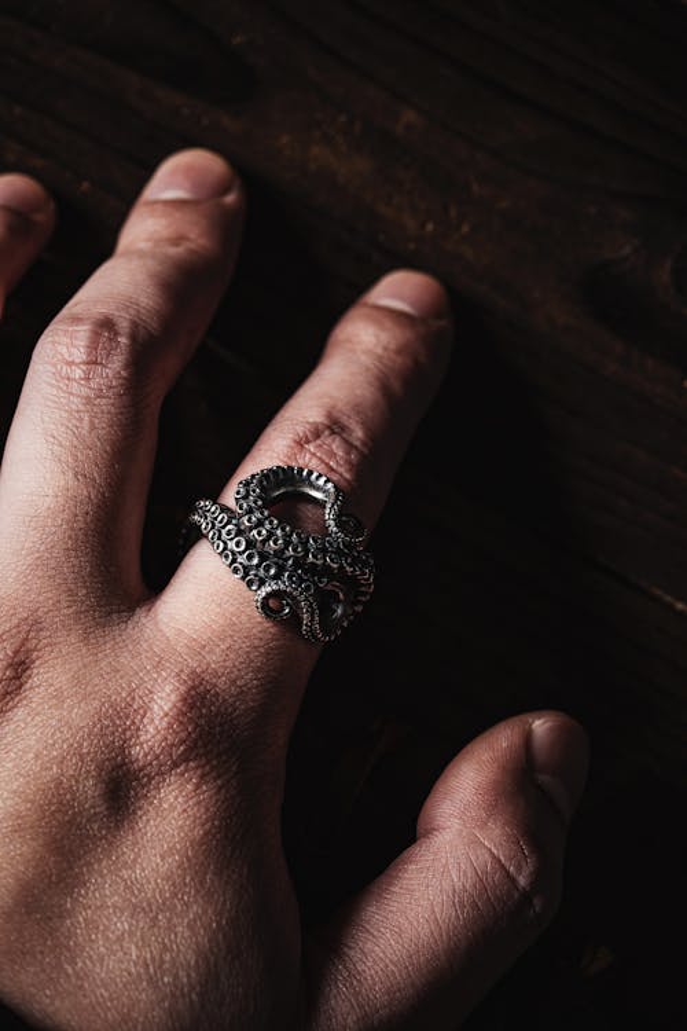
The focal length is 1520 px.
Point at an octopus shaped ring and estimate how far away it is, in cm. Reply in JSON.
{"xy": [291, 550], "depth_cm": 21.3}
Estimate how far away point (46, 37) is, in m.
0.246
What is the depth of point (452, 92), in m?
0.239
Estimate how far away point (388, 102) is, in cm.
24.1
